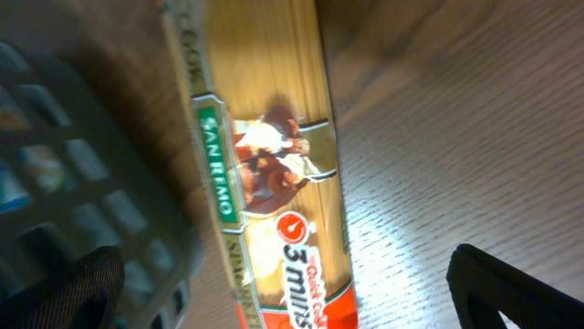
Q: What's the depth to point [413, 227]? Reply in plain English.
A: The distance between the lens and point [413, 227] is 185 mm.
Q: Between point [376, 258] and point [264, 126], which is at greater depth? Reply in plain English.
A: Comparing point [264, 126] and point [376, 258], the more distant object is point [376, 258].
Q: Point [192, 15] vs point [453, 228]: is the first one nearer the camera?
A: Yes.
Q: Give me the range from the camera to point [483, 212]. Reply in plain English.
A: Point [483, 212] appears at a camera distance of 173 mm.
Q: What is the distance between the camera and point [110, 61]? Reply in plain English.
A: The camera sees point [110, 61] at a depth of 201 mm.
